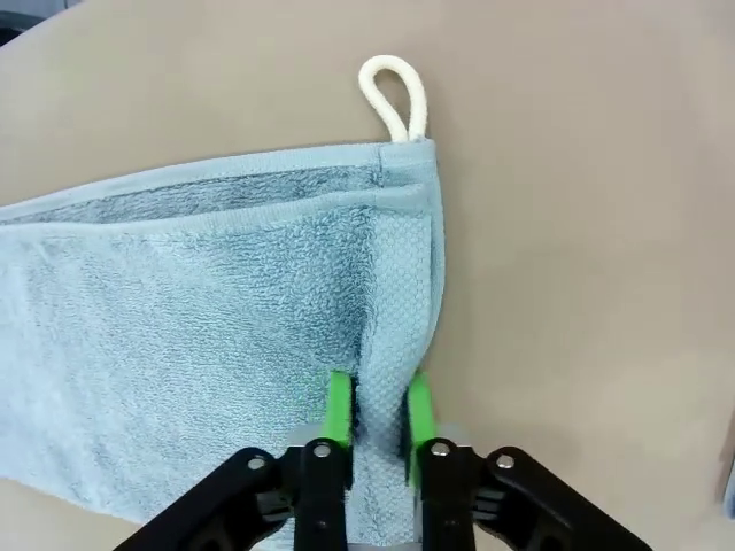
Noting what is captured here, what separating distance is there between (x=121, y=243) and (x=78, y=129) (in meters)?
0.058

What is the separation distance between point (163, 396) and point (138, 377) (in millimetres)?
15

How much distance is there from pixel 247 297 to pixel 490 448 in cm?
11.6

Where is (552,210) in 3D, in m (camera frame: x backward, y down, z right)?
(-0.138, -0.027, 0.066)

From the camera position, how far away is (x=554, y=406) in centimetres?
15.6

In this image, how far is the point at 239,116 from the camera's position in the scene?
137 mm

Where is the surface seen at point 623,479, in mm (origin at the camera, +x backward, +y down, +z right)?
(-163, 95, 125)

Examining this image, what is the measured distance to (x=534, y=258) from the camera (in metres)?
0.142

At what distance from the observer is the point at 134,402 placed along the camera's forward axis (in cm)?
16.4

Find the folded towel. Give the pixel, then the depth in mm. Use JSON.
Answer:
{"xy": [196, 323], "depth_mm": 153}

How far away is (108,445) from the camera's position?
0.563 feet

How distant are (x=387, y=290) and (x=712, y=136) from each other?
155 millimetres

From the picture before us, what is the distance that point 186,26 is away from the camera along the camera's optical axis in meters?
0.130

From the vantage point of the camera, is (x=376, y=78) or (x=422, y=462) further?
(x=376, y=78)

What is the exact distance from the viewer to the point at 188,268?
0.148 meters

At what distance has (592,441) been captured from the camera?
15.9 cm

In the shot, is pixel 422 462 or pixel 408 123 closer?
pixel 422 462
